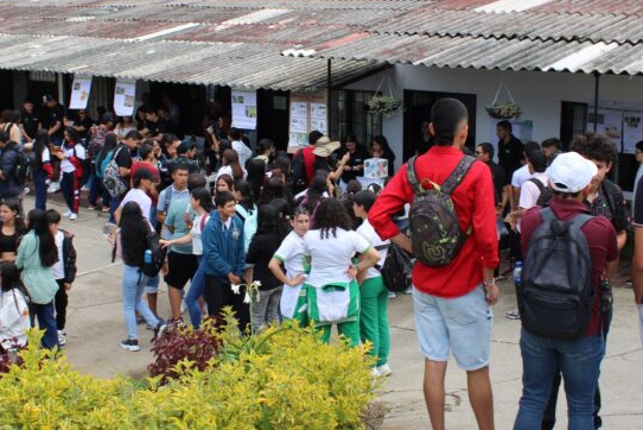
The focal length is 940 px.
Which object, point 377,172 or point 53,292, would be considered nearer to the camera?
point 53,292

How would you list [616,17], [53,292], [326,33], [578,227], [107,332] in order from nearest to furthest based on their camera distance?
[578,227] → [53,292] → [107,332] → [616,17] → [326,33]

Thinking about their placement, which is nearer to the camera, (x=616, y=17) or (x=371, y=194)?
(x=371, y=194)

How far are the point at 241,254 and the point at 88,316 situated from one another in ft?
9.58

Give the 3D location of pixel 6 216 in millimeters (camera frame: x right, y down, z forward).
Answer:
(-2832, 15, 8412)

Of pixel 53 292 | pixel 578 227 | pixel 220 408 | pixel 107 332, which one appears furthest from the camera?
pixel 107 332

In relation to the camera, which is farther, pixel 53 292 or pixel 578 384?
pixel 53 292

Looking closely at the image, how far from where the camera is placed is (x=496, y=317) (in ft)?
31.2

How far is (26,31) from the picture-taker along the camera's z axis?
21.0 metres

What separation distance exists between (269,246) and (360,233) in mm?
927

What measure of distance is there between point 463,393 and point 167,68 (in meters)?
10.0

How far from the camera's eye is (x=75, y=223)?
14731 millimetres

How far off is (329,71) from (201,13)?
8.52 metres

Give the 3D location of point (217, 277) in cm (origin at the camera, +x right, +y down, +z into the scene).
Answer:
(-88, 53, 802)

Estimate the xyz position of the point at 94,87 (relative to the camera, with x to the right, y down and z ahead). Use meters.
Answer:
(-4.80, -2.69, 19.63)

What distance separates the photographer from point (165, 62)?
1588cm

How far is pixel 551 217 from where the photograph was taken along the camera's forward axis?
4.29m

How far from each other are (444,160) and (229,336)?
2159 millimetres

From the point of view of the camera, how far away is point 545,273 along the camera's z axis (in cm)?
425

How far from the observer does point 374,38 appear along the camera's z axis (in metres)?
13.6

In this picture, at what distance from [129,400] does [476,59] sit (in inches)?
294

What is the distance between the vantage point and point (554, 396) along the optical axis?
514 cm

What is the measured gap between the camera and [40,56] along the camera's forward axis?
1787 centimetres
